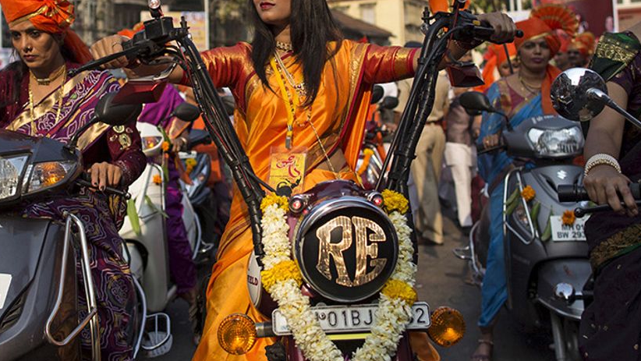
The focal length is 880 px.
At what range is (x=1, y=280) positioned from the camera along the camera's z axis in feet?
8.54

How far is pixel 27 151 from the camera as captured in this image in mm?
2800

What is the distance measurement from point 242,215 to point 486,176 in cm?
375

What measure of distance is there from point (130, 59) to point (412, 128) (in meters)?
0.90

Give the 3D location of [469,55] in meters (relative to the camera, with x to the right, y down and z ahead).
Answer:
(0.53, -0.44, 3.10)

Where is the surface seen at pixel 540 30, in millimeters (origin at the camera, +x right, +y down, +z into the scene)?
(1546, -1055, 6185)

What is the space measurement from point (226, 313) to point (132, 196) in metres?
2.77

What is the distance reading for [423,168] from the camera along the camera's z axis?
32.4ft

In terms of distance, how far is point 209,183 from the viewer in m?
7.42

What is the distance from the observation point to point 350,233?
221cm

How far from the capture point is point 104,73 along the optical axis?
3.85 m

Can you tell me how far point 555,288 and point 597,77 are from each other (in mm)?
2394

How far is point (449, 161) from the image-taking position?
10.1m

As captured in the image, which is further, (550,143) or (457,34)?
(550,143)

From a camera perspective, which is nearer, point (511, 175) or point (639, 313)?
point (639, 313)

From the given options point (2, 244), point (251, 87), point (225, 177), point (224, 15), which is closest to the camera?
point (2, 244)

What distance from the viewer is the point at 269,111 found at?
10.3 ft

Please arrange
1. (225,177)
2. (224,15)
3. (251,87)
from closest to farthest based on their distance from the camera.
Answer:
(251,87), (225,177), (224,15)

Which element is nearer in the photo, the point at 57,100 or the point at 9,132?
the point at 9,132

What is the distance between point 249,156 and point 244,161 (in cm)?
64

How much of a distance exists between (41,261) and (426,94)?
130 cm

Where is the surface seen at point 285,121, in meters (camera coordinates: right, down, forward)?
(-0.12, -0.21, 3.12)

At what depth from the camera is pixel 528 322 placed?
4950mm
